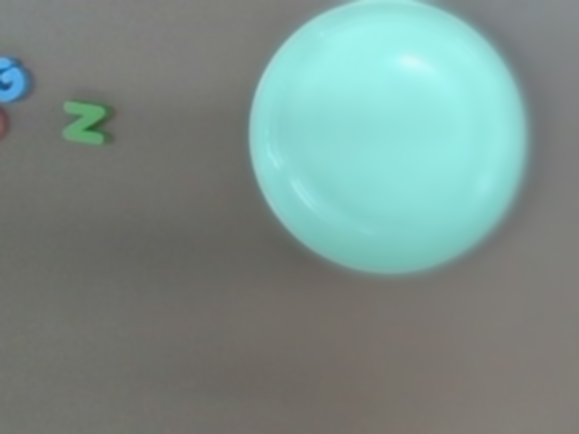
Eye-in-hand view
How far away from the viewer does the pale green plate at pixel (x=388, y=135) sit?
57.1 centimeters
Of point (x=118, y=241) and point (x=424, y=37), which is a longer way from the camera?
point (x=118, y=241)
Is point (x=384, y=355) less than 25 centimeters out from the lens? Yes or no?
no
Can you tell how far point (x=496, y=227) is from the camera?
57.5 centimeters
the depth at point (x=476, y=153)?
55.9 centimeters
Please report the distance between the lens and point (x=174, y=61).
59.3 centimeters
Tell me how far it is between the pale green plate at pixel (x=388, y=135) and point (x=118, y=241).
23.0 centimeters
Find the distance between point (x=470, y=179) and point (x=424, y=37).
10.9 centimeters
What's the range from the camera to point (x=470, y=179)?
56.4 centimeters
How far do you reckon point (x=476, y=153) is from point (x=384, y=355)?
17.9 centimeters
